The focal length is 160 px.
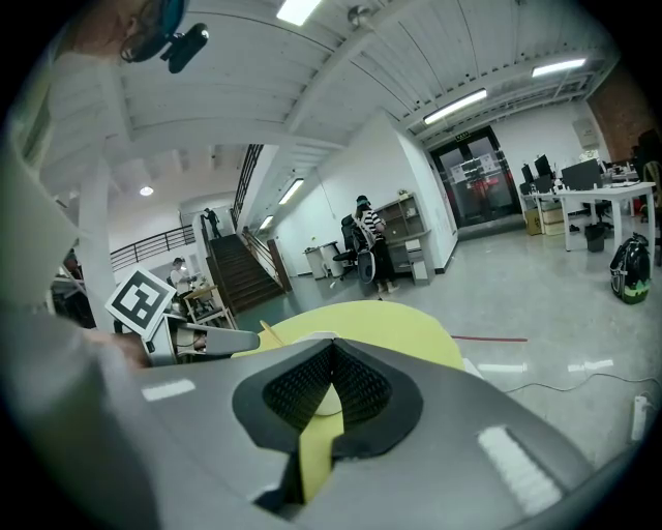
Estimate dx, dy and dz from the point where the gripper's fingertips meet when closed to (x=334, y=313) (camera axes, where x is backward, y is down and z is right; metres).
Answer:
(-0.377, 0.109, 0.012)

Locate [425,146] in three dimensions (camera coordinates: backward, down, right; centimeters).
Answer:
(-281.6, -269.4, 214.9)

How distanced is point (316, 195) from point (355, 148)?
1417 mm

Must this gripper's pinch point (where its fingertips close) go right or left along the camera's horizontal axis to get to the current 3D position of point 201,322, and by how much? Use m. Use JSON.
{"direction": "left", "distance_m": 1.378}

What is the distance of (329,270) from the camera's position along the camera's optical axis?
11.624 ft

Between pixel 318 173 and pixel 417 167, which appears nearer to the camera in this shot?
pixel 417 167

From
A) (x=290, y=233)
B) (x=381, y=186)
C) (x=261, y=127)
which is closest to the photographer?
(x=261, y=127)

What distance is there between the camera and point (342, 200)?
9.626 ft

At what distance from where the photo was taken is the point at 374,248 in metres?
2.031

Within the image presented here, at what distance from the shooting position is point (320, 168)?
3.071 m

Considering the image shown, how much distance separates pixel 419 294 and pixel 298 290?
2203 millimetres

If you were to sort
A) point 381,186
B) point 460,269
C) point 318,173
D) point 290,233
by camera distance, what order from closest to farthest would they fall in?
point 460,269, point 381,186, point 318,173, point 290,233

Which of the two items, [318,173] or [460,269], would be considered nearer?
[460,269]

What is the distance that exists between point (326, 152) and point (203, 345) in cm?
344.6

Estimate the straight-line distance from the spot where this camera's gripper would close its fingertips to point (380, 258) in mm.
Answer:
2023

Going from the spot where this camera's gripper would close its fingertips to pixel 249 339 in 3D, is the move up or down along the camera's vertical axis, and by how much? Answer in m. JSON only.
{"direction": "down", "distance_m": 0.042}

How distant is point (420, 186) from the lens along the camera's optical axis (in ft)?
6.310

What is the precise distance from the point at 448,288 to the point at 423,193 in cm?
135.8

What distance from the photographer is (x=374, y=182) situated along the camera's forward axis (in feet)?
7.649

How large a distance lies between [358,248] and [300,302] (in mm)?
1177

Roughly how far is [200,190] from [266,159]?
427.4cm

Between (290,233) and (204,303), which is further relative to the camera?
(290,233)

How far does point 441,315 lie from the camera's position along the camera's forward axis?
3.966 ft

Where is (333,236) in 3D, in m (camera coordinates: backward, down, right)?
(-3.442, -0.575, 0.009)

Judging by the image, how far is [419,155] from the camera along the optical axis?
2.288 meters

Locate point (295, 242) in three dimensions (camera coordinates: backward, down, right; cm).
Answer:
(-463.0, -59.3, -114.9)

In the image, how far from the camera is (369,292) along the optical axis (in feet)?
7.757
